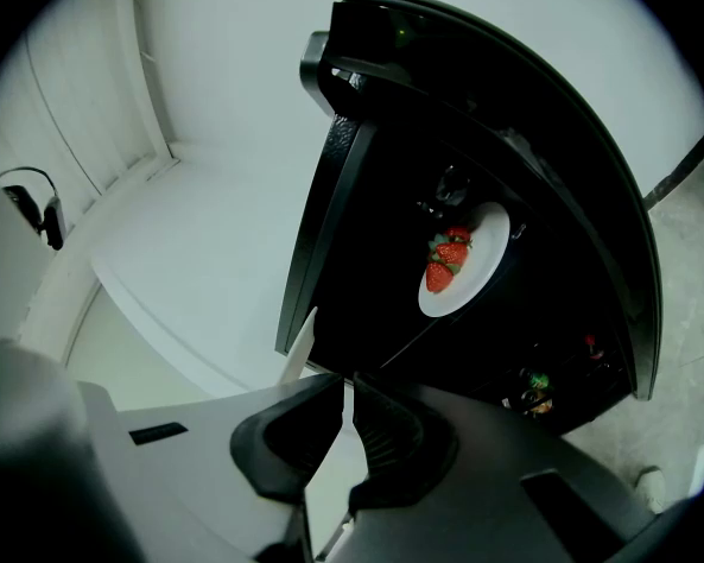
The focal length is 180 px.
depth of the spot at pixel [198, 372]: 53.0 cm
larger camera distance the spot at pixel [429, 265] or the spot at pixel [340, 149]: the spot at pixel [429, 265]
the spot at pixel [429, 265] ↔ the spot at pixel [293, 329] distance: 19.9 cm
the spot at pixel [204, 374] or the spot at pixel [367, 145] nearer camera: the spot at pixel [367, 145]
Euclidean the spot at pixel [198, 372]–the spot at pixel [204, 374]: 2.9 cm
